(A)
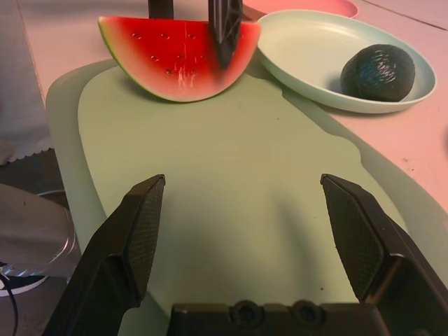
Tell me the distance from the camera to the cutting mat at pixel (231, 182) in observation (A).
Close to 179 millimeters.

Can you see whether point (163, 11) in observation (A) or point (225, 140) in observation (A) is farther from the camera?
The more distant is point (163, 11) in observation (A).

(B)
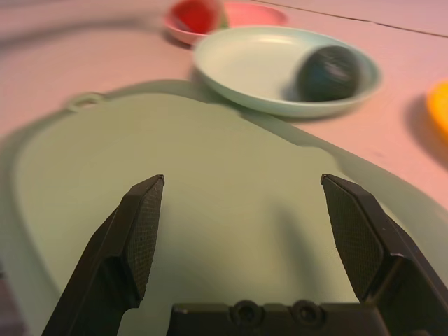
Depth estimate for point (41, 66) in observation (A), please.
It's roughly 252 millimeters from the lens.

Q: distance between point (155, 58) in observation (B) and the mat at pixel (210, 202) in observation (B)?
Roughly 242 millimeters.

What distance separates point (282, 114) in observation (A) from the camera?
Its depth is about 235 millimeters.

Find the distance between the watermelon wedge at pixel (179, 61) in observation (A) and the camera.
218 millimeters or so.

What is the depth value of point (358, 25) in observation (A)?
Somewhere near 346 millimeters.

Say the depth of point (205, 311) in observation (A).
62 millimeters.

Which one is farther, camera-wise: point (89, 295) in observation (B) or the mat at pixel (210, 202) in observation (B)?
My answer is the mat at pixel (210, 202) in observation (B).

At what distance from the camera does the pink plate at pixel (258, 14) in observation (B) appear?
About 448 millimeters from the camera.

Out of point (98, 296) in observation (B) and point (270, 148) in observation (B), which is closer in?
Point (98, 296) in observation (B) is the nearer one.

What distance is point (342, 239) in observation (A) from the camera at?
Maybe 107 millimeters.

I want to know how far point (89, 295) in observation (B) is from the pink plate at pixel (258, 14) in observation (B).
484 millimeters

